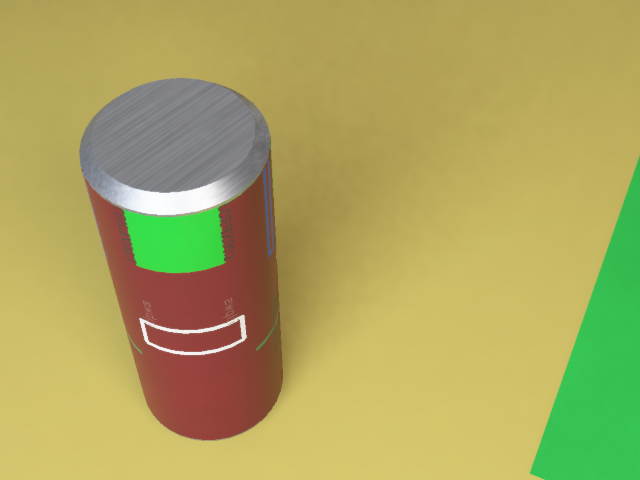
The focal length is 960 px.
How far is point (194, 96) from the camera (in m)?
0.273
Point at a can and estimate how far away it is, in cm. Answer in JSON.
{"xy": [191, 250], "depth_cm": 26.2}
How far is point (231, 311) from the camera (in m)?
0.291
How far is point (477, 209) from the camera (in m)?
0.424
